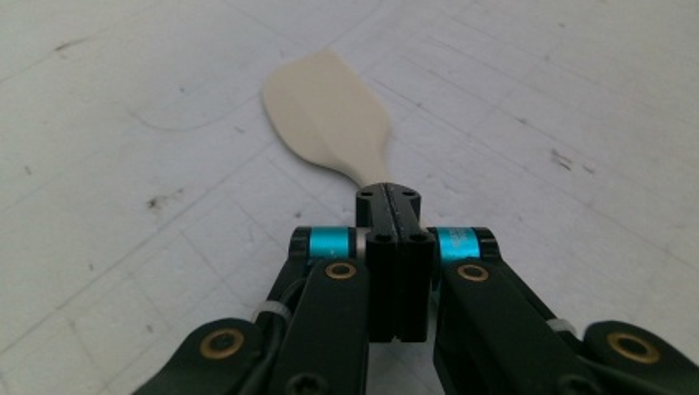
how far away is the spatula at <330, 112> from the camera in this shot 14.7 centimeters or so.
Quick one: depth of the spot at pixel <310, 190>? Roughly 12.9 centimeters.
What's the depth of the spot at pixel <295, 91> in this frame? About 15.5 centimeters.
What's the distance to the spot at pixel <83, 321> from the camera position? Somewhere near 10.8 centimeters.
